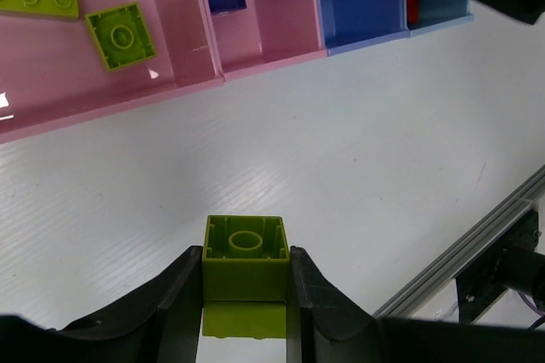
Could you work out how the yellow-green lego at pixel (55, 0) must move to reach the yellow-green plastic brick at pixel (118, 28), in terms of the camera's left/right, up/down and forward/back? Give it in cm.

2.6 cm right / 0.4 cm down / 2.3 cm forward.

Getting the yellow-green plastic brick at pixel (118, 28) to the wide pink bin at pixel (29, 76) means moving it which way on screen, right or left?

Left.

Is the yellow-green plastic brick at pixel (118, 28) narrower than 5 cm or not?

Yes.

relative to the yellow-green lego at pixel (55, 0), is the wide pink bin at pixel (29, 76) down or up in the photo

Down.

